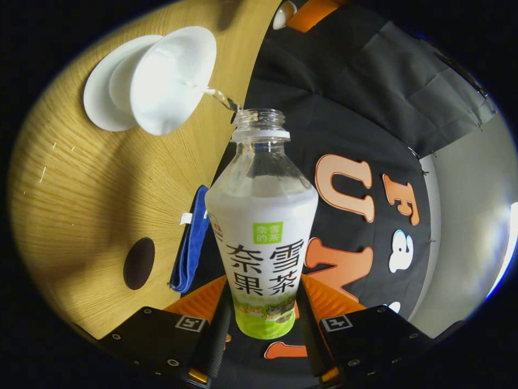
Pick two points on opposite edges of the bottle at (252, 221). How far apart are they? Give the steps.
Physical size ≈ 4.7 cm
Endpoints: (208, 213), (309, 232)
Size in pixels = √((309 − 208)² + (232 − 213)²) = 103 px
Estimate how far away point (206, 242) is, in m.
0.41
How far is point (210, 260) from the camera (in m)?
0.39
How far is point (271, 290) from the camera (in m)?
0.08
